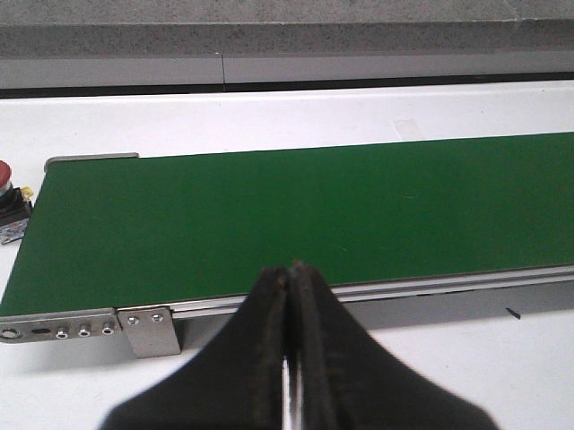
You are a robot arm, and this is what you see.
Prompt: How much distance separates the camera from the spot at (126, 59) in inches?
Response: 21.4

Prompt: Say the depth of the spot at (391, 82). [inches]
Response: 24.1

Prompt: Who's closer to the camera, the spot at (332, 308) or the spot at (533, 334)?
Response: spot at (332, 308)

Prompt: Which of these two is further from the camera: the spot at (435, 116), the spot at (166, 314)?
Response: spot at (435, 116)

